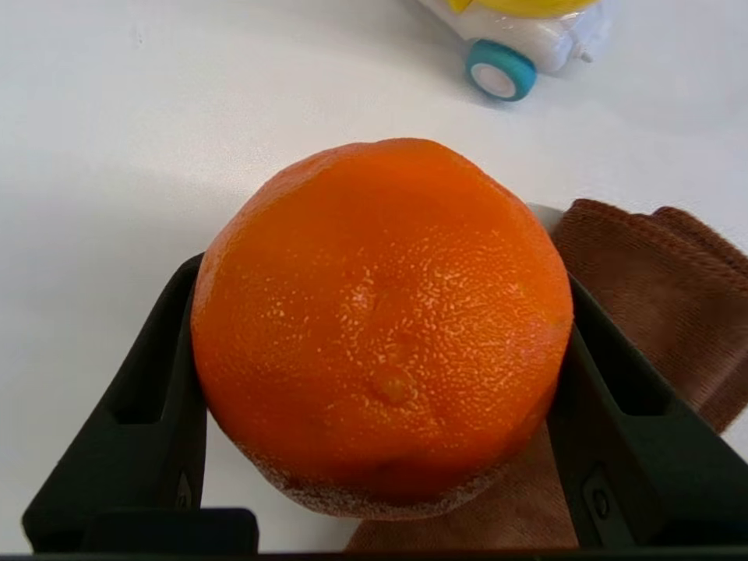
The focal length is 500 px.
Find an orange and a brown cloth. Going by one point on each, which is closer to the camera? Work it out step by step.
Orange: at (382, 326), depth ~ 7.3 cm
Brown cloth: at (669, 297), depth ~ 15.2 cm
Comparison: 7.3 < 15.2
Closer to the camera: orange
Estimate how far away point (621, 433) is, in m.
0.074
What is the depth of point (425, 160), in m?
0.086
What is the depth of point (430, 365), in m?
0.073
